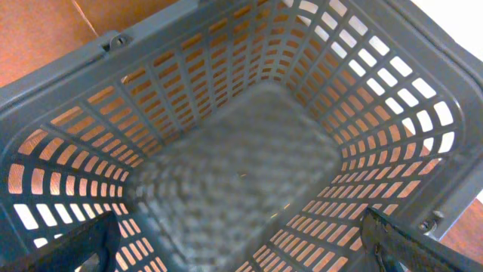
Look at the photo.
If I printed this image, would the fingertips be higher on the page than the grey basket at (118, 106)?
No.
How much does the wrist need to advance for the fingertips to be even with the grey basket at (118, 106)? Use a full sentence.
The forward offset of the grey basket from the gripper's fingertips along the tool axis is 188 millimetres.
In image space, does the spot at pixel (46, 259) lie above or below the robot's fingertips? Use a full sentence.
The spot at pixel (46, 259) appears below the robot's fingertips in the photo.
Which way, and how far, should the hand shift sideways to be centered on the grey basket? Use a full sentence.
The left/right gap between the gripper fingers and the grey basket measures 138 millimetres to the left.
